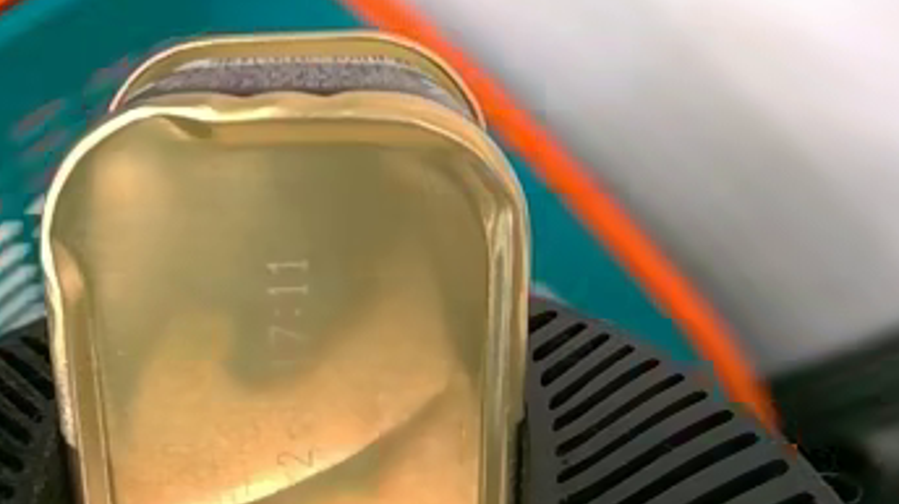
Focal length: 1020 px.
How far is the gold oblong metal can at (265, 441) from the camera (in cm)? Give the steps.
Physical size ~ 4.6 cm
Edge pixels: (69, 441), (513, 441)
Size in pixels = 513 - 69 = 444 px
Depth = focal length * physical size / size in pixels = 1020 * 4.6 / 444 = 10.6 cm
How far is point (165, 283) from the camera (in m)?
0.101
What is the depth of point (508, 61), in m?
0.544
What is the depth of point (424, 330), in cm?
10.4
